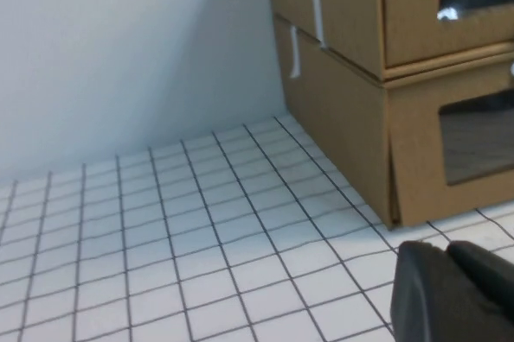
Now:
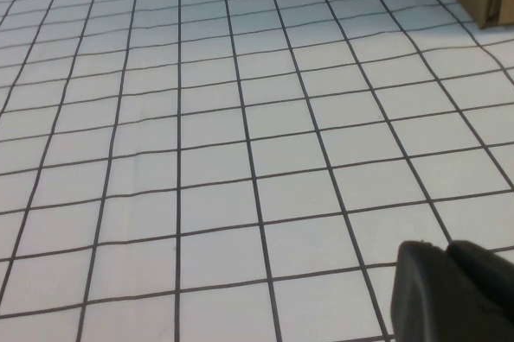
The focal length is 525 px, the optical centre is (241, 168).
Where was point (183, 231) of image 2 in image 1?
out of view
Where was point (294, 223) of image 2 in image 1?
out of view
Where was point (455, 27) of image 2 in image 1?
[368, 230]
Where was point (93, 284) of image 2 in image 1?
out of view
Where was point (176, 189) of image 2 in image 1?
out of view
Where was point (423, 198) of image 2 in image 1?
out of view
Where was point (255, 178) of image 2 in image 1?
out of view
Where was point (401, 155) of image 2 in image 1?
out of view
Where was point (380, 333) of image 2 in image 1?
out of view
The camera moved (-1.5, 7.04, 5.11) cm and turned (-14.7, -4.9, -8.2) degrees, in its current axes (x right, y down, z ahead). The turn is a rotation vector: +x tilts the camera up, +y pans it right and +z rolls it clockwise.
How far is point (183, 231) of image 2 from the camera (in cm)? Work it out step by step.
Same point in image 1: out of view, so can't triangulate
Estimated depth ≈ 31.3 cm
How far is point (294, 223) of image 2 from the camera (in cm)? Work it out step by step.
Same point in image 1: out of view, so can't triangulate
Estimated depth ≈ 30.5 cm
